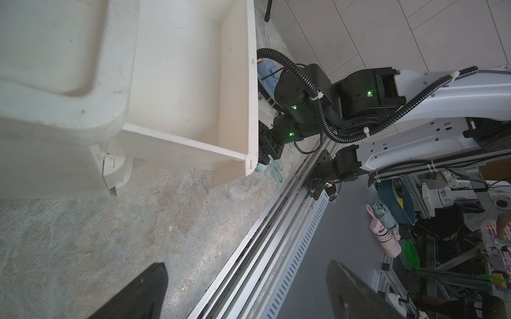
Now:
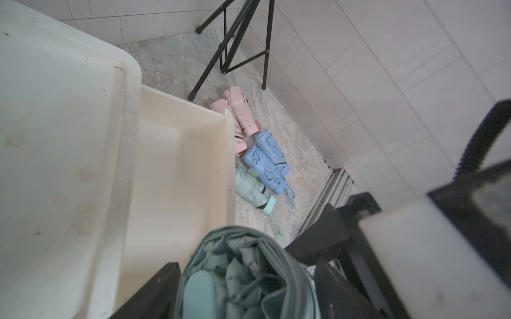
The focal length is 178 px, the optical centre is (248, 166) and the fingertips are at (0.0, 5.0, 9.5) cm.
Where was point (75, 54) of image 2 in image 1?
out of view
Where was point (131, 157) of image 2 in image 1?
out of view
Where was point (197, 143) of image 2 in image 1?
[206, 24]
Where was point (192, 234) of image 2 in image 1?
[202, 118]
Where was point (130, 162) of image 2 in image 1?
out of view
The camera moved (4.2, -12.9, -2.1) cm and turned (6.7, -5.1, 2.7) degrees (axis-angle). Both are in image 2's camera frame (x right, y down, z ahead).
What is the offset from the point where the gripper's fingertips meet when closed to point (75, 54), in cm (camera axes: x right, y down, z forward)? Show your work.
In image 1: out of view, so can't triangulate
Depth ≈ 18.8 cm
Right of the camera ≈ -18.2 cm
Down from the camera ≈ -11.2 cm
From the fingertips = (right, down, depth) - fingertips = (-18.2, -11.2, 18.8) - (0.0, 5.0, 9.5) = (-18.2, -16.2, 9.3) cm
Between the fingers? no
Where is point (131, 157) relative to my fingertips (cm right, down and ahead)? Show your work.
In image 1: out of view, so can't triangulate
Depth ≈ 18.2 cm
Right of the camera = (x - centre x) × depth / focal length = (131 - 248) × 18.2 / 178 = -12.0 cm
Down from the camera = (y - centre y) × depth / focal length = (157 - 166) × 18.2 / 178 = -0.9 cm
From the fingertips = (right, down, depth) - fingertips = (-12.0, -0.9, 18.2) - (0.0, 5.0, 9.5) = (-12.0, -5.9, 8.7) cm
Between the fingers? no
